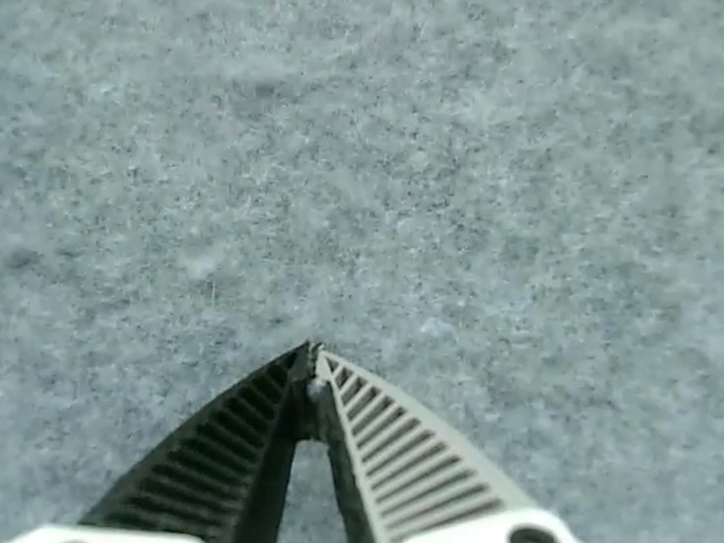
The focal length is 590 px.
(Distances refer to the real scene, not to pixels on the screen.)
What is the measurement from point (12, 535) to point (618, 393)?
14.6cm

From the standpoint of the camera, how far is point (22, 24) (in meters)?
0.154

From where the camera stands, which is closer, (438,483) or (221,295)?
(438,483)

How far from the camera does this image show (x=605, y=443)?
0.131 metres

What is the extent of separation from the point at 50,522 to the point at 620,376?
137 millimetres

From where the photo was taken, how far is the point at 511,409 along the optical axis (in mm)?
134

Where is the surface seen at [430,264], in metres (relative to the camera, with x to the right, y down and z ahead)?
(0.016, -0.002, 0.139)

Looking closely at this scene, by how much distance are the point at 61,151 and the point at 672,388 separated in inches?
6.13

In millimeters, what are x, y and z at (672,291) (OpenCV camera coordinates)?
(68, 4, 134)

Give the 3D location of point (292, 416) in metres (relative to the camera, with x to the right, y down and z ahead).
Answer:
(-0.014, 0.028, 0.116)

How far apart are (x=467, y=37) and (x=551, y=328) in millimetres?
71

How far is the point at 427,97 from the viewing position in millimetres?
143

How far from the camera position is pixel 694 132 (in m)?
0.137

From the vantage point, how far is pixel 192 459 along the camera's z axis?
0.309 feet

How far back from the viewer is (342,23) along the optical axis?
0.481ft

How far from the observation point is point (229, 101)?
147 mm

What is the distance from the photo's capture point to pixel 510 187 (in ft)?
0.456

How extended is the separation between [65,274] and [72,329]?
0.014 metres

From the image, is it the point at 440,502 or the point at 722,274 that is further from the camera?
the point at 722,274

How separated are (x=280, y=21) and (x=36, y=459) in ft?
0.404

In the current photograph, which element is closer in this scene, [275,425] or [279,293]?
[275,425]
